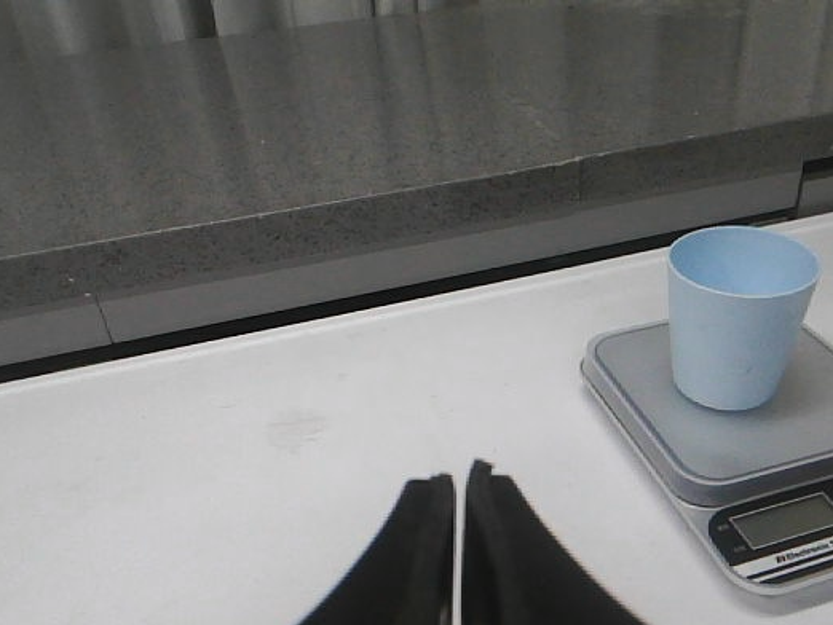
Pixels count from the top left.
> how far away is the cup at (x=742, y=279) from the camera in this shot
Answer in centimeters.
44.4 cm
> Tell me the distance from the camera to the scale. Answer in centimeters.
41.0 cm
